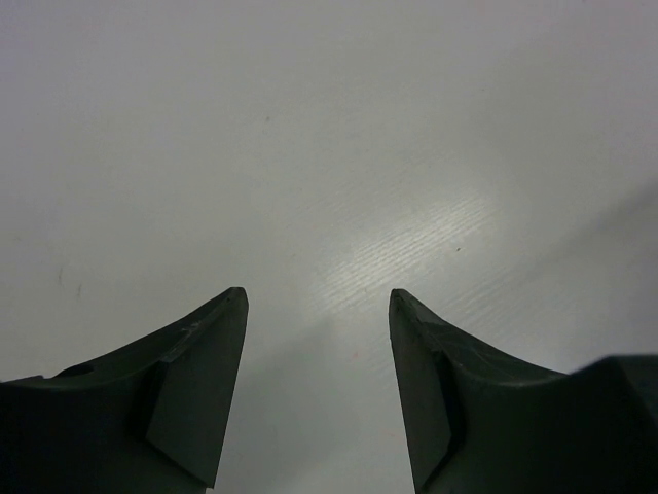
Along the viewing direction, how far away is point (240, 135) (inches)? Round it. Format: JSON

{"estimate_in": 11}

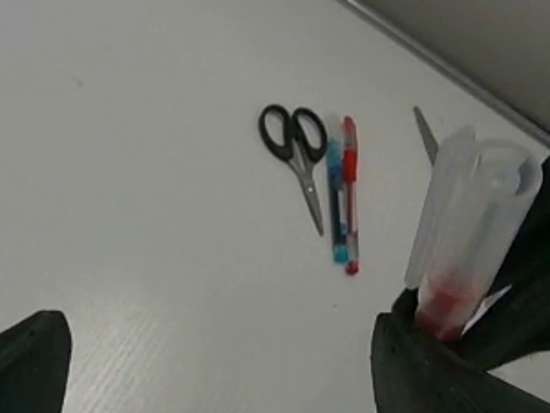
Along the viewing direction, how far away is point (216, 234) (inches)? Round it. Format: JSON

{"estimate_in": 19}

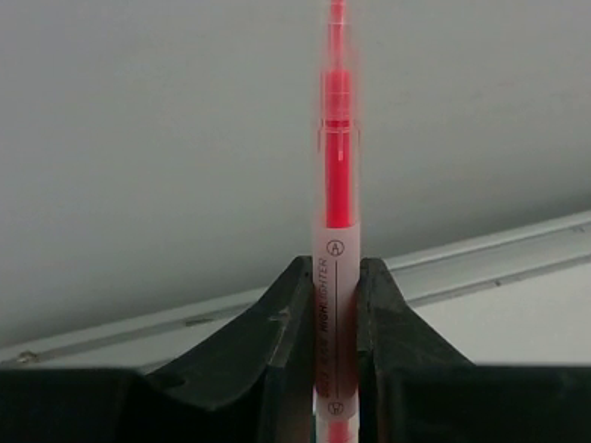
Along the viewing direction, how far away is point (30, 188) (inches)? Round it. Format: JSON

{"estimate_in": 14}

